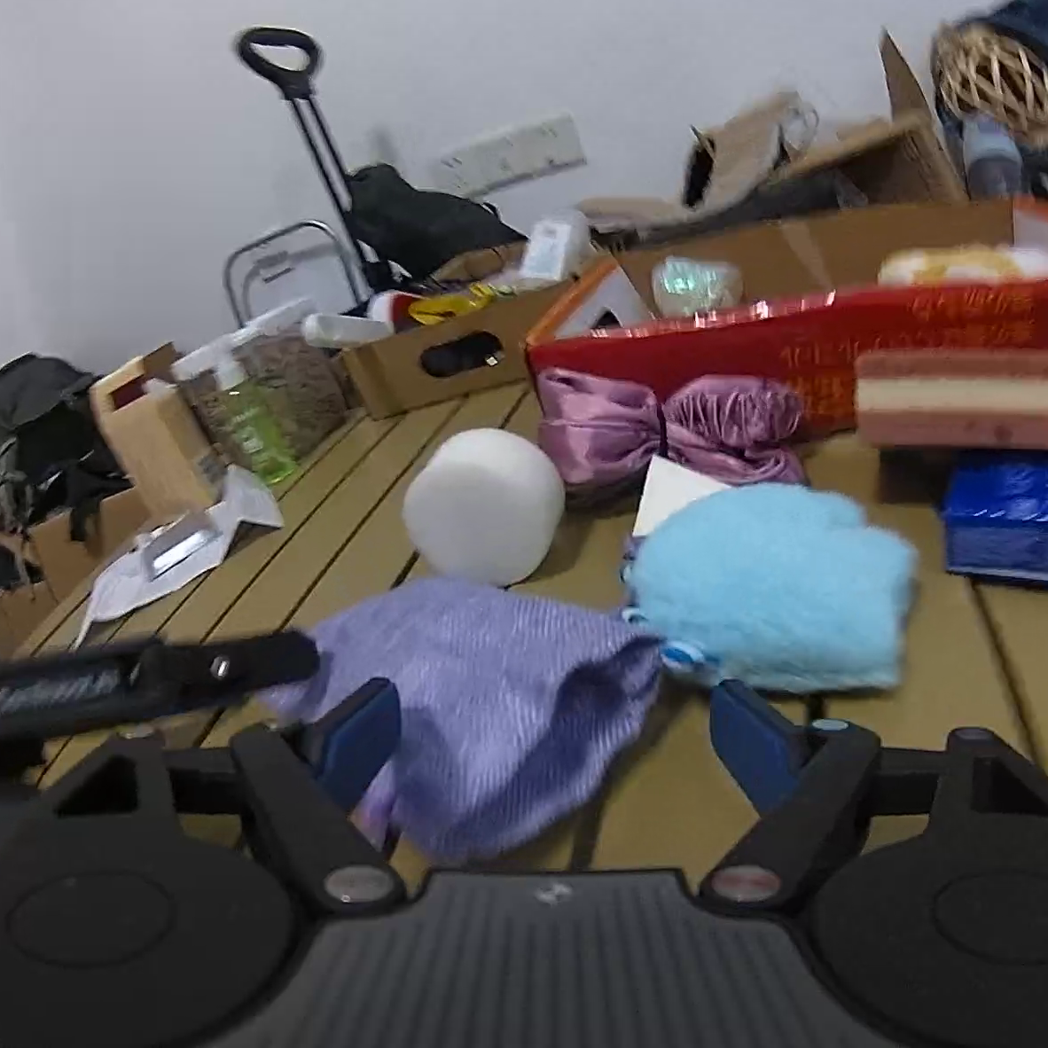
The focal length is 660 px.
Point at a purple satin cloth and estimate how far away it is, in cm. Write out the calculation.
Position in the image: (729, 429)
Edge pixels: (540, 428), (795, 428)
Size in the image = 795 - 540 = 255 px
Physical size ≈ 10.6 cm
Depth = focal length * physical size / size in the image = 660 * 10.6 / 255 = 27.4 cm
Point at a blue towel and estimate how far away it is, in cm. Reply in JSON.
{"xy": [768, 585], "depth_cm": 16.9}
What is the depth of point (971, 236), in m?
0.371
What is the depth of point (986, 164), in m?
0.473
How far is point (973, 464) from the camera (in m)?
0.195
